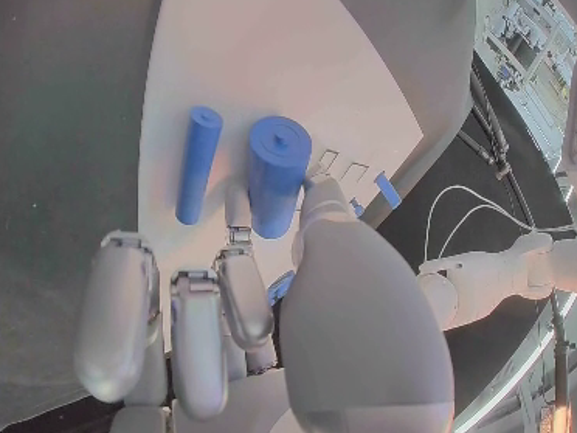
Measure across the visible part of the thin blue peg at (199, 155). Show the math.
True size ≈ 5.0 cm
Opposite edges: (187, 224), (208, 107)
Apparent size = sqrt((208 - 187)^2 + (224 - 107)^2) = 119 px
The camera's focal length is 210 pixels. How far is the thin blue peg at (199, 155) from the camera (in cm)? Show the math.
Distance from the camera = focal length * true size / apparent size = 210 * 5.0 / 119 = 8.8 cm
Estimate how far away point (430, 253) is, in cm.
67.2
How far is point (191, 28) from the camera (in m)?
0.053
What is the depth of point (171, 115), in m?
0.073
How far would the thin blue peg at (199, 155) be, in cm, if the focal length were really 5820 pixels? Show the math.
Distance from the camera = focal length * true size / apparent size = 5820 * 5.0 / 119 = 244.5 cm
